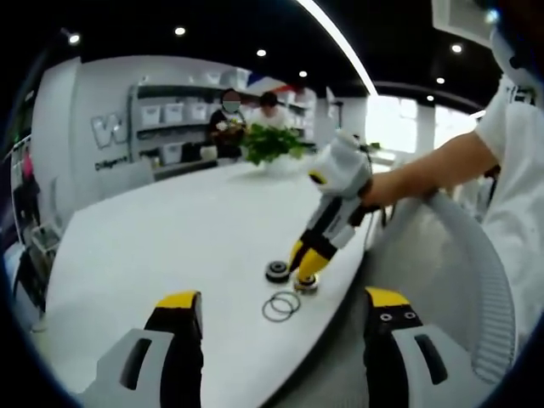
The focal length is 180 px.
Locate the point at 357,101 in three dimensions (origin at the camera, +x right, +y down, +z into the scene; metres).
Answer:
(2.274, -3.076, 4.191)

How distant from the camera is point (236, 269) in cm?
31.6

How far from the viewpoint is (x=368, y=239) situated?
0.41 m

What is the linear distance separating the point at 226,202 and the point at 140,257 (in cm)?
36.7

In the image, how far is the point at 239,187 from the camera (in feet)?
2.65

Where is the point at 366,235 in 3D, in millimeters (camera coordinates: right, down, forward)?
(223, 69, 415)

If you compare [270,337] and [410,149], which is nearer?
[270,337]

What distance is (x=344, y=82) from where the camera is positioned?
3.84 metres

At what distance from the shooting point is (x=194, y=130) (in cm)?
248.0

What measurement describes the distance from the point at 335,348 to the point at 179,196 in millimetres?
762

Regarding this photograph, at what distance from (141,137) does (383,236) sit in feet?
9.34

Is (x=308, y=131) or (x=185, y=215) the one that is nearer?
(x=185, y=215)

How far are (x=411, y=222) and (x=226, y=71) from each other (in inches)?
121.98

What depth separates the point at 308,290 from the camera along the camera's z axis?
253 mm

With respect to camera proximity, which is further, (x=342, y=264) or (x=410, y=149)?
(x=410, y=149)

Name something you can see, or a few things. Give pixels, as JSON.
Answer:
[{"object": "rings", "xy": [280, 305]}]

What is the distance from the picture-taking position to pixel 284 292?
266 millimetres

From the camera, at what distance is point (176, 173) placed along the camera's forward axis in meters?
2.44
